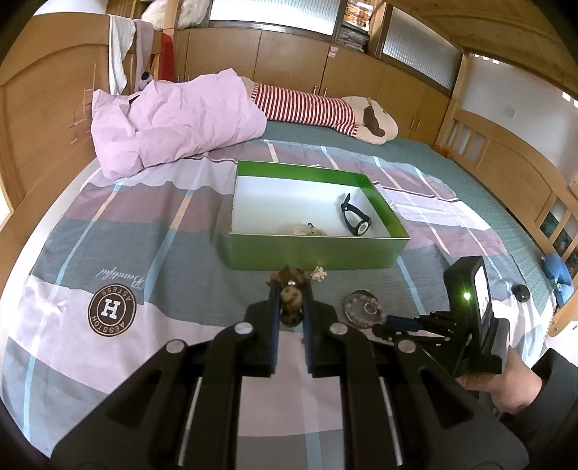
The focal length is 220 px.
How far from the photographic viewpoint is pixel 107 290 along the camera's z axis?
0.733 ft

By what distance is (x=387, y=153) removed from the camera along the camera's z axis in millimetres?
896

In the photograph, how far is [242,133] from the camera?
24.35 inches

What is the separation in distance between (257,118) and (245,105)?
0.059 m

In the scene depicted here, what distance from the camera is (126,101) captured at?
42.6 centimetres

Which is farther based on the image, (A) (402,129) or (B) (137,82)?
(A) (402,129)

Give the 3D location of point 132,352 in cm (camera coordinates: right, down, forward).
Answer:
(-18.0, 14.1, 17.8)

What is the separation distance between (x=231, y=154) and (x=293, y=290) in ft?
1.817

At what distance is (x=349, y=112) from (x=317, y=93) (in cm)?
27.7

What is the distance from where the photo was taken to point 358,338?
7.1 centimetres

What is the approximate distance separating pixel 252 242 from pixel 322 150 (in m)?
0.565

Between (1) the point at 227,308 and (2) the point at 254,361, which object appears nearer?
(2) the point at 254,361

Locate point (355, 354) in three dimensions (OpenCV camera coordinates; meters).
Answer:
(0.022, 0.041, 0.063)

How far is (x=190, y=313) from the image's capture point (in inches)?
9.40

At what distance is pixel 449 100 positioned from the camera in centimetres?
115.8

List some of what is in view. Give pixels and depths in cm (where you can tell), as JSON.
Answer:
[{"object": "black watch", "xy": [356, 217]}, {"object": "bedspread", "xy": [163, 253], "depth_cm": 29.0}, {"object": "green box", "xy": [318, 251], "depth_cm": 30.1}]

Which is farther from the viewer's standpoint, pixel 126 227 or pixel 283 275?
pixel 126 227

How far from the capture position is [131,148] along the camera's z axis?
1.270 feet
